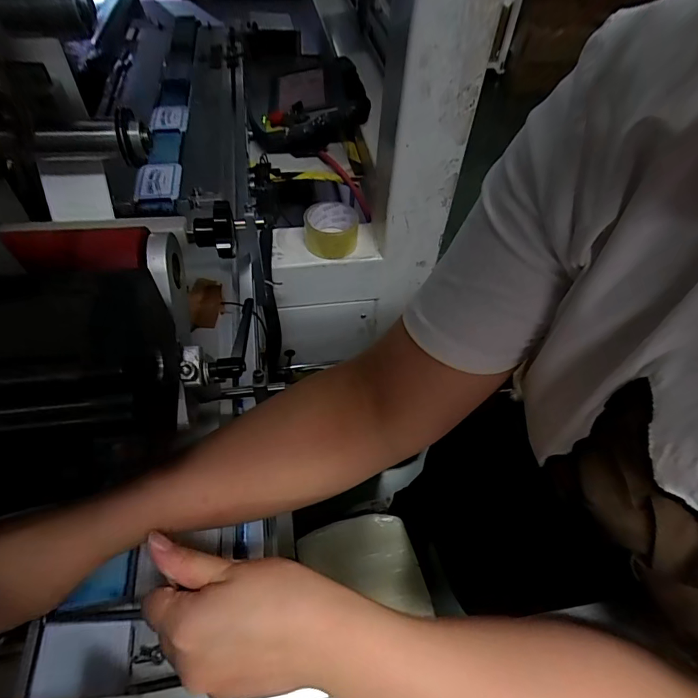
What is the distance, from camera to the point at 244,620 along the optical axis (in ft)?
0.745

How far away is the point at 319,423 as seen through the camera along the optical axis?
300mm

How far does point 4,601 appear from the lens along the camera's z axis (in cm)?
25.9

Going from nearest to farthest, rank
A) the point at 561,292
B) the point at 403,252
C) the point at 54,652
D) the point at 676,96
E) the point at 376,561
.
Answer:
the point at 676,96
the point at 561,292
the point at 54,652
the point at 403,252
the point at 376,561

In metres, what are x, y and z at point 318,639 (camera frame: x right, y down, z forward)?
(-0.016, 0.151, 0.225)

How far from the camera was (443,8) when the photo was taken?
0.447 m

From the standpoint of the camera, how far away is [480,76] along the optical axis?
505mm

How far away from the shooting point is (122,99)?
80.9 cm

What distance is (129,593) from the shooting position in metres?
0.322

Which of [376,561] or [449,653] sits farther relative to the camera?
[376,561]

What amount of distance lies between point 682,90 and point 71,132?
1.233ft

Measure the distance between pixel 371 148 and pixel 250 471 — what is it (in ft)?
2.086

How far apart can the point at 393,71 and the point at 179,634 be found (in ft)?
2.127

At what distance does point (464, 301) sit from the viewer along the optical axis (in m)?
0.253

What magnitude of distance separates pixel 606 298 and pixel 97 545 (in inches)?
12.49

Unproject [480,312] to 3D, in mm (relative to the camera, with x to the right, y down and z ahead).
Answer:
(76, -21, 249)

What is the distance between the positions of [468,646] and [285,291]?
58.6 centimetres

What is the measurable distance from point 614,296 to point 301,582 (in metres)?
0.218

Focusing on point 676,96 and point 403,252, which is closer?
point 676,96

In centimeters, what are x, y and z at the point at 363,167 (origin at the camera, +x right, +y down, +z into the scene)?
(2.6, -32.2, 76.9)

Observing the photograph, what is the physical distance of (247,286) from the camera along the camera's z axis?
1.866 ft

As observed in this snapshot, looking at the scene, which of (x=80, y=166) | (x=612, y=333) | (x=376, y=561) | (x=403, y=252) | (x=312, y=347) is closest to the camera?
(x=612, y=333)
